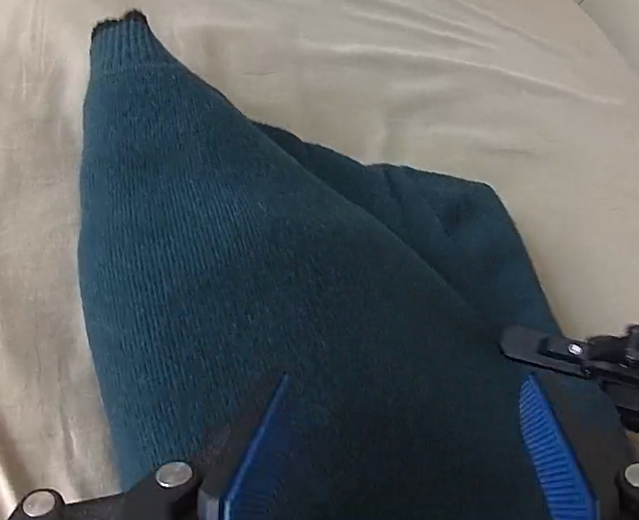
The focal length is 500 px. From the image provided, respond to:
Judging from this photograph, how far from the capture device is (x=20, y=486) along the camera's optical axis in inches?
5.28

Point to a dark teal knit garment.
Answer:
(278, 272)

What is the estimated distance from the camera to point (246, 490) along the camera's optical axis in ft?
0.247

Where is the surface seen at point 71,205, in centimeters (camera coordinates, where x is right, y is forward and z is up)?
(-11.1, 19.8, 2.3)

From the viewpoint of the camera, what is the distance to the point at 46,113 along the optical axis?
21.3 cm

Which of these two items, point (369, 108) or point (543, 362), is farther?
point (369, 108)

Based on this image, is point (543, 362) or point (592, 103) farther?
point (592, 103)

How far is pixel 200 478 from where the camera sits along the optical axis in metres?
0.076

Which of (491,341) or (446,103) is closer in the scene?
(491,341)

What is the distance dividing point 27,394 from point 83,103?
5.78 inches

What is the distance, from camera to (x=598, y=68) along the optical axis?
27.94 inches

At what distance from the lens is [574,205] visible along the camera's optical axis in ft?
1.288

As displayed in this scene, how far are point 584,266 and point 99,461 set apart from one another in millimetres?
355

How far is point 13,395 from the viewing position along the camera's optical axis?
15.0 centimetres

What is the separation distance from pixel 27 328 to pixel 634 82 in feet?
3.516

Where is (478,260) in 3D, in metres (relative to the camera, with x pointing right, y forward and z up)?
(0.087, 0.262, -0.001)

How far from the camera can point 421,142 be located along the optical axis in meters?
0.340

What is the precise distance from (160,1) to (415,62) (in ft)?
0.734
